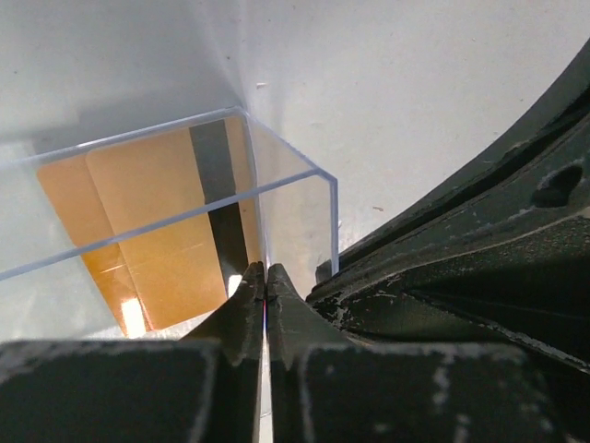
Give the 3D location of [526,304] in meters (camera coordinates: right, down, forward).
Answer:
(0.052, 0.019, 0.092)

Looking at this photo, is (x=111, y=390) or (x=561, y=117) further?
(x=561, y=117)

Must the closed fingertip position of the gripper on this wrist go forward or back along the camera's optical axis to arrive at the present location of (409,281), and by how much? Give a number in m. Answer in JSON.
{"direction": "back", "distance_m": 0.047}

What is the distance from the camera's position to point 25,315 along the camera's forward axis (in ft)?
0.50

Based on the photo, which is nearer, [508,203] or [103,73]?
[508,203]

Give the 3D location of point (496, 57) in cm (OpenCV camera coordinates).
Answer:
(9.0, -7.3, 18.2)

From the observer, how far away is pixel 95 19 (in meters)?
0.11

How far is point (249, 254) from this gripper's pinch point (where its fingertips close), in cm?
3.3

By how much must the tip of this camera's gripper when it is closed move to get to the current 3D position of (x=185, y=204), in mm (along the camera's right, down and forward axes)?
(-33, -26, 5)

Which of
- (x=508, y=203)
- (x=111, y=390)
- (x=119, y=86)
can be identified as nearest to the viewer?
(x=111, y=390)

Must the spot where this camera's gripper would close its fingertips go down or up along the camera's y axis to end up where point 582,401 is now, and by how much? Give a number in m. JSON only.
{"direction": "down", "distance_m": 0.018}

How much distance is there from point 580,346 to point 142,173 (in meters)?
0.14

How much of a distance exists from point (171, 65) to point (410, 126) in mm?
108

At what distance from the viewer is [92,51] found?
0.12 m

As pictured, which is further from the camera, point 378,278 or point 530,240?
point 378,278

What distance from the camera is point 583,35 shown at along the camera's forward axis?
0.642 ft

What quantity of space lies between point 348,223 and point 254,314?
0.11m

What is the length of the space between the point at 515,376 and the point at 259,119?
0.13 meters

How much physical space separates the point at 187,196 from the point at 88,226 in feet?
0.12

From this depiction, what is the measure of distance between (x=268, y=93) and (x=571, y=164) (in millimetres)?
104

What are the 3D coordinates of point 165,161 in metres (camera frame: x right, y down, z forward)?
(-0.048, -0.022, 0.143)

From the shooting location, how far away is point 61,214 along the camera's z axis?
5.43 inches

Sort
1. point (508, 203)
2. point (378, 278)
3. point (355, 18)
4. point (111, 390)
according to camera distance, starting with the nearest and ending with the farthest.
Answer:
point (111, 390)
point (508, 203)
point (378, 278)
point (355, 18)

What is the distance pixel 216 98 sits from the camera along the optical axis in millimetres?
140

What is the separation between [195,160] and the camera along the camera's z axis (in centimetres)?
14.7

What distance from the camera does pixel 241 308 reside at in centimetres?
9.7

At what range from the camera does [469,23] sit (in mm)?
167
